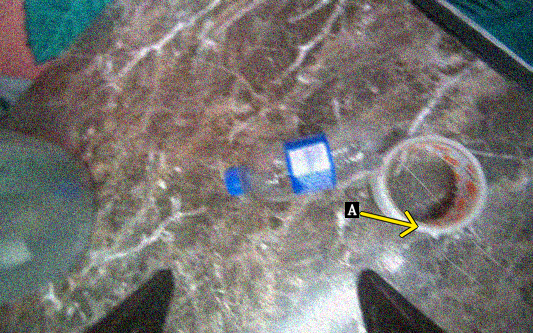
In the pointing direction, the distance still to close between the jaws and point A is 8 cm.
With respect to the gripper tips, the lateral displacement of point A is 15 cm to the right.
